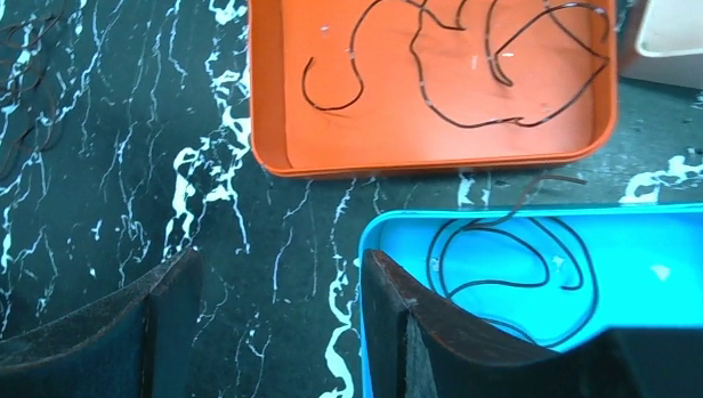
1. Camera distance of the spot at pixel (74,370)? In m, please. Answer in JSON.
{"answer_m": 0.060}
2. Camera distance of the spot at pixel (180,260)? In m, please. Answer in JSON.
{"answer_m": 0.124}
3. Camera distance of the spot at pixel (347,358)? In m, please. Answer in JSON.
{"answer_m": 0.325}
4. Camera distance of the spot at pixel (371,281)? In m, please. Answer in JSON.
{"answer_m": 0.120}
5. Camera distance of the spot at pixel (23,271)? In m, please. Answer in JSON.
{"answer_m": 0.396}
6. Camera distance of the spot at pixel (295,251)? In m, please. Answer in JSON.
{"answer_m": 0.333}
